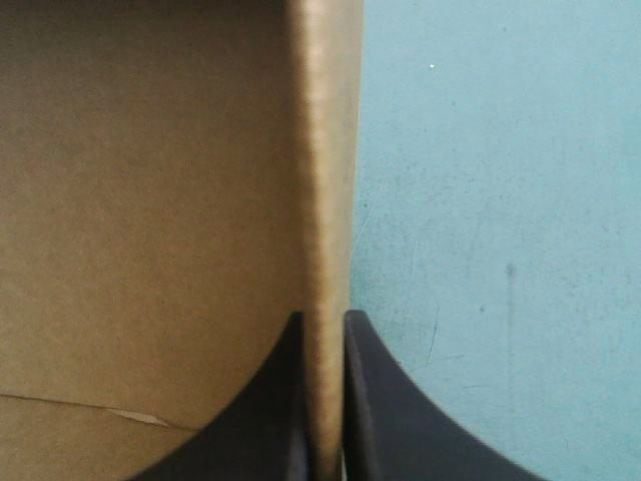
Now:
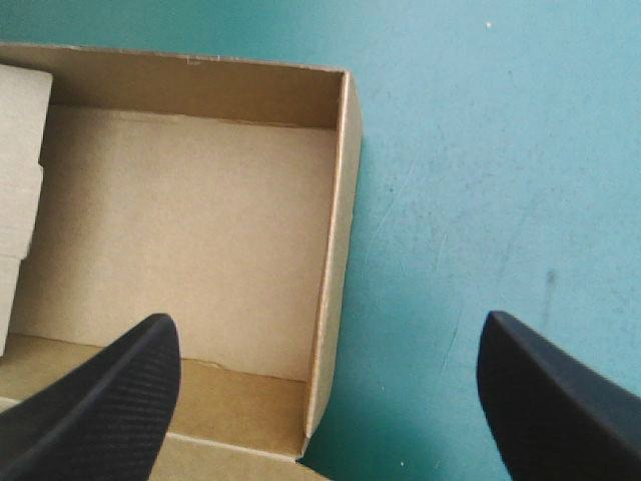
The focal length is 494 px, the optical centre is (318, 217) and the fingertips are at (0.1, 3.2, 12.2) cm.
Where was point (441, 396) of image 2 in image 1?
[431, 387]
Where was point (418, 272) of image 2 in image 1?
[397, 275]
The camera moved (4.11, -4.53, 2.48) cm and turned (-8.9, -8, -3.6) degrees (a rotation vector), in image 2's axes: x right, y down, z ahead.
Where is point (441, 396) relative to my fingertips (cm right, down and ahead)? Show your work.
Match in image 1: (431, 387)
Lens distortion: small
With the camera's turn undone = (431, 387) rotated by (8.9, 8, 3.6) degrees = (491, 319)
Disparity in y = 319 - 396 = -77 px
Pixels from centre = 319 - 217 = 102 px
Depth = (focal length · move down - pixels from centre · move ahead) / disparity = (494 · (-4.53) - 102 · 2.48) / (-77) = (-2237.82 - 252.96) / (-77) = -2490.78 / (-77) = 32.3 cm
Right of the camera ≈ 7.9 cm
Down from the camera ≈ 11.6 cm
Offset = (right, down, depth) - fingertips = (7.9, 11.6, 32.3) - (0.1, 3.2, 12.2) = (7.8, 8.4, 20.1) cm
Between the fingers? no
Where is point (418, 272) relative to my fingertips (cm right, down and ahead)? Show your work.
Match in image 1: (397, 275)
Lens distortion: small
With the camera's turn undone = (397, 275) rotated by (8.9, 8, 3.6) degrees = (468, 206)
Disparity in y = 206 - 272 = -66 px
Pixels from centre = 206 - 217 = -11 px
Depth = (focal length · move down - pixels from centre · move ahead) / disparity = (494 · (-4.53) - (-11) · 2.48) / (-66) = (-2237.82 - (-27.28)) / (-66) = -2210.54 / (-66) = 33.5 cm
Right of the camera = (x - centre x) · depth / focal length = (418 - 318) · 33.5 / 494 = 6.8 cm
Down from the camera = (y - centre y) · depth / focal length = (272 - 217) · 33.5 / 494 = 3.7 cm
Offset = (right, down, depth) - fingertips = (6.8, 3.7, 33.5) - (0.1, 3.2, 12.2) = (6.7, 0.5, 21.3) cm
Between the fingers? no
